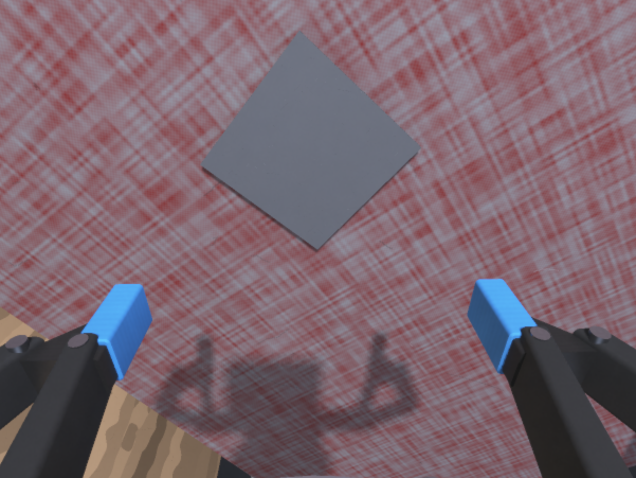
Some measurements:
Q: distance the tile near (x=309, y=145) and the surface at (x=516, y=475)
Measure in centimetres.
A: Looks like 37.5 centimetres.
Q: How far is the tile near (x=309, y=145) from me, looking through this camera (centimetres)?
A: 19.2 centimetres.
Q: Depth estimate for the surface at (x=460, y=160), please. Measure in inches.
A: The camera is 8.0 inches from the surface at (x=460, y=160).
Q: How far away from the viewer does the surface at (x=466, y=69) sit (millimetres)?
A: Roughly 179 millimetres.
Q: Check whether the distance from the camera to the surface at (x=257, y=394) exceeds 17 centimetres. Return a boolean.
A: true
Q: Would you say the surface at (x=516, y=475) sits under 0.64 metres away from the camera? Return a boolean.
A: true
